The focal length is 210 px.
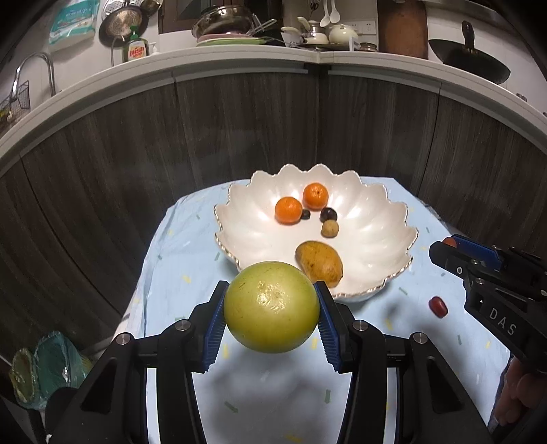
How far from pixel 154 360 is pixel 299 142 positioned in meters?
0.684

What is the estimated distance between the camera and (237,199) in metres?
0.329

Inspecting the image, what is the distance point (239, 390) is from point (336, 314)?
0.526 ft

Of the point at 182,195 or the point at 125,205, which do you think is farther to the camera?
the point at 182,195

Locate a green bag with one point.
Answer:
[44,369]

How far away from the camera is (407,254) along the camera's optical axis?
0.706 feet

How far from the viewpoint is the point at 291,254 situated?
30.1cm

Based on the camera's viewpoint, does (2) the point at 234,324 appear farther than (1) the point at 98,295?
No

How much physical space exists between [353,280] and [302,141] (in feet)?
1.739

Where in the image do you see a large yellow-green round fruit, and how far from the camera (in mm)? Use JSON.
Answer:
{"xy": [272, 307], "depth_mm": 81}

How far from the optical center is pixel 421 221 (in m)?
0.344

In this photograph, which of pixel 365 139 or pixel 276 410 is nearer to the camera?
pixel 276 410

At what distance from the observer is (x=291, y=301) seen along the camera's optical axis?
0.083 metres

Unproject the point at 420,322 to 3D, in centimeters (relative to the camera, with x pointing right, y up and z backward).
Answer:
(19.0, -11.6, -19.9)

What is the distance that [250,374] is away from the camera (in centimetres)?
17.9

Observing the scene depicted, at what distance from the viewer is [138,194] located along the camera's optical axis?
415mm

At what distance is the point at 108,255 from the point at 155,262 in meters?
0.279

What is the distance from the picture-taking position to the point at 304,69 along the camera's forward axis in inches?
19.19

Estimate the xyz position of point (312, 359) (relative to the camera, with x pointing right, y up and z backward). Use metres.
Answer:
(0.044, -0.134, -0.189)

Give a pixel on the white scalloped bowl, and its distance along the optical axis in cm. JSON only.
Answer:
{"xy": [383, 266], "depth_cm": 24.8}
